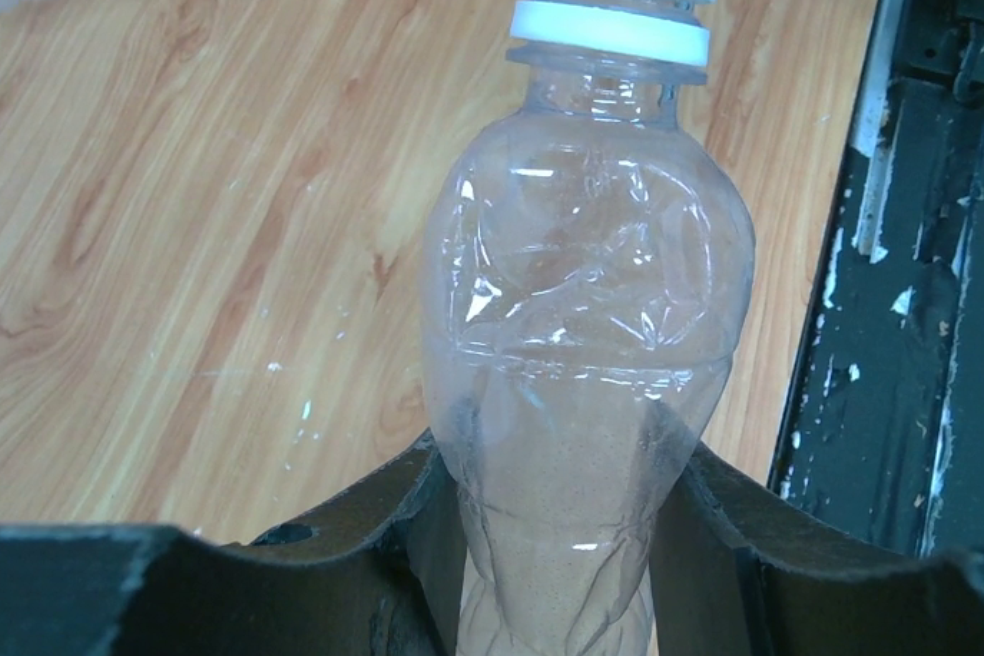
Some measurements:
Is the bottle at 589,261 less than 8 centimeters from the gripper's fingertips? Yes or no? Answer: yes
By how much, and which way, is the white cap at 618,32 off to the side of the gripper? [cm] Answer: 0.9 centimeters right
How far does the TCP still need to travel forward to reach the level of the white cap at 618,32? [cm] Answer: 1.4 centimeters
